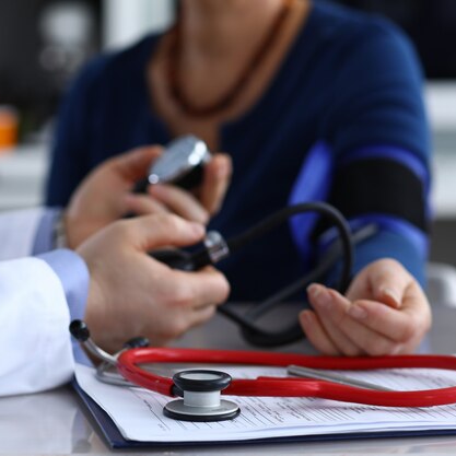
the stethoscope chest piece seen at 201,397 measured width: 1.9 in.
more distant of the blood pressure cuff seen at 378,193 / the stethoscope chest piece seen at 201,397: The blood pressure cuff.
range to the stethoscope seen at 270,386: 41.1 in.
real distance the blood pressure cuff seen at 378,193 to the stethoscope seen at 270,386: 19.0 in.
